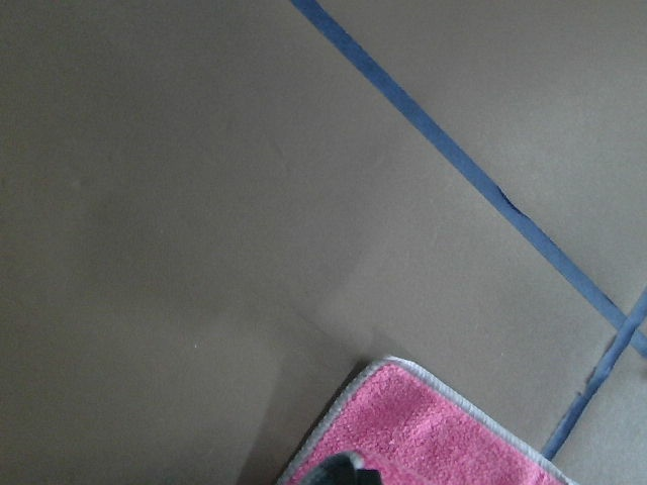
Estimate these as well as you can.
Of the spot at pixel (x=122, y=179) and the spot at pixel (x=613, y=63), the shallower in depth is the spot at pixel (x=122, y=179).
From the viewpoint of this photo, the spot at pixel (x=526, y=325) is 10.0 inches away.
The segment joining the spot at pixel (x=458, y=103) and the spot at pixel (x=122, y=179) has a length of 6.8 inches.
